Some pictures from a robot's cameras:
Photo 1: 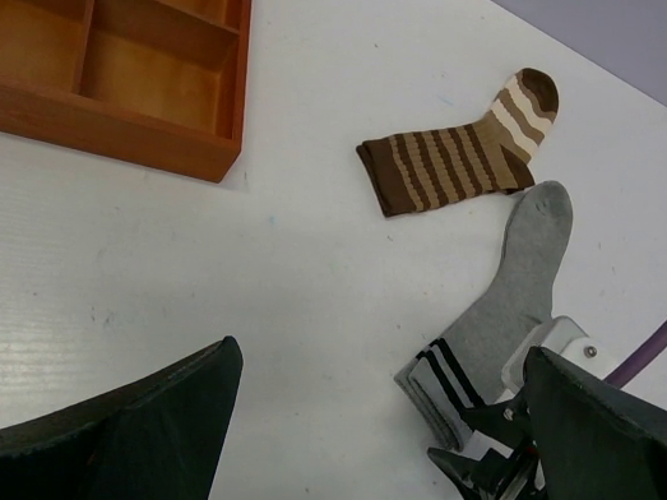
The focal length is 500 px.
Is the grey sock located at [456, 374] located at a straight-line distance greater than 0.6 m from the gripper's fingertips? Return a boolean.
false
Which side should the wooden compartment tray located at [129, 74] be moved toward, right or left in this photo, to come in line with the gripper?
right
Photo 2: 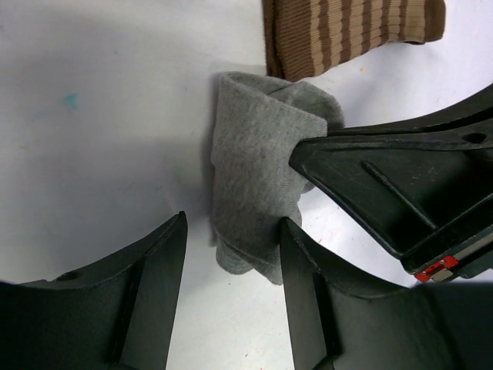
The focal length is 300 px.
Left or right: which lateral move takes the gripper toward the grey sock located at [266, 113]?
right
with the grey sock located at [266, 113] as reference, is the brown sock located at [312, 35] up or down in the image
up
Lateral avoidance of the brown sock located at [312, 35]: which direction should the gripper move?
left
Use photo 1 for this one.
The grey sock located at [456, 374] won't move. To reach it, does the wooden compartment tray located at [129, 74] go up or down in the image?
down
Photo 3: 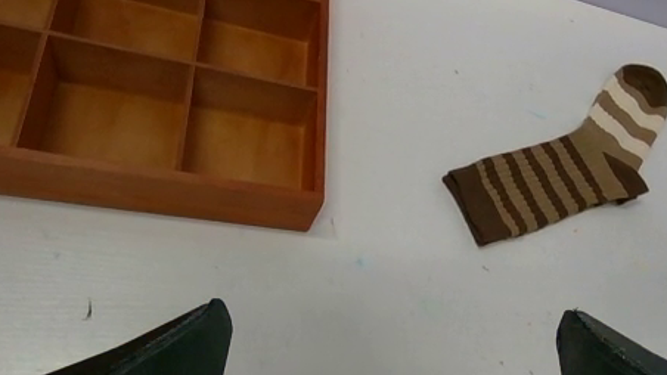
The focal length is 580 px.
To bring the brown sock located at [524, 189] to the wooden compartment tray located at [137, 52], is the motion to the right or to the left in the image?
left
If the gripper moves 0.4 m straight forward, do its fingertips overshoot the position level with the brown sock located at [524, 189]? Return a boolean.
true
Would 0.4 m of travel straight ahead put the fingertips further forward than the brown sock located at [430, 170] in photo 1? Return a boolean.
true
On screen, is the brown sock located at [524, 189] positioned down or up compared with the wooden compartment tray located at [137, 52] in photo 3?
down
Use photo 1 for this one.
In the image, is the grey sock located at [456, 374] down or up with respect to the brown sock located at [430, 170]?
down
